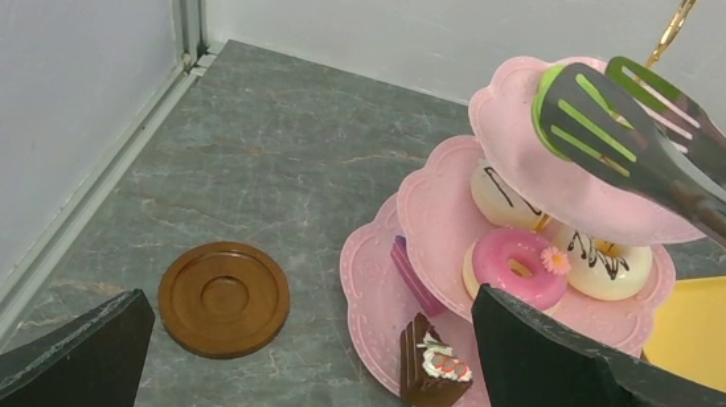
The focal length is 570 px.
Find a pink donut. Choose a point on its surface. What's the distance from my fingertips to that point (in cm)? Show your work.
Where the fingertips would meet: at (311, 304), depth: about 14.9 cm
Pink donut: at (509, 245), depth: about 38.6 cm
Ahead = object depth - fingertip depth = 38.6 - 14.9 = 23.7 cm
Right of the fingertips: about 13.1 cm
Down from the fingertips: about -1.0 cm
Total distance = sqrt(ahead^2 + right^2 + down^2) = sqrt(23.7^2 + 13.1^2 + (-1.0)^2) = 27.1 cm
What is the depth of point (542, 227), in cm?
40.6
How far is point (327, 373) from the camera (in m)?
0.459
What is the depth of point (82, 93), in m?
0.556
